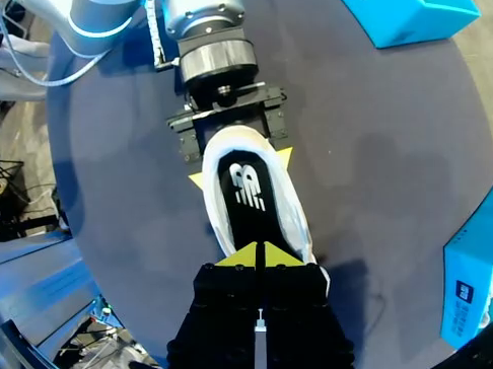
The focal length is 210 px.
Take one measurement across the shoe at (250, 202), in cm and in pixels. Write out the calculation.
True size: about 8.4 cm
Endpoints: (209, 218), (292, 186)
Apparent size = sqrt((292 - 209)^2 + (218 - 186)^2) = 89 px
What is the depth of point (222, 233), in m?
0.197
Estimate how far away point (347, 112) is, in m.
0.291
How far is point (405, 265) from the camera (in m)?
0.287
